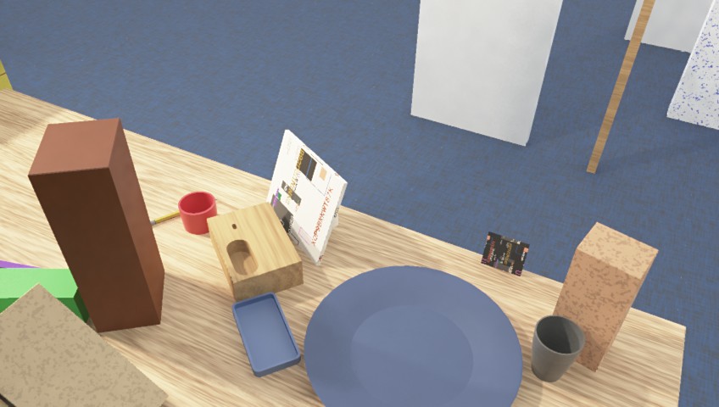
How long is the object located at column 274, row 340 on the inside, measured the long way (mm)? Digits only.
103
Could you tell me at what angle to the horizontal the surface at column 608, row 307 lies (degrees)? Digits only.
90
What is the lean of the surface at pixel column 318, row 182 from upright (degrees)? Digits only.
20
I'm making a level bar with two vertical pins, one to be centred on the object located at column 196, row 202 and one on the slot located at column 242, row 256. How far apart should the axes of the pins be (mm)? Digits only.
138
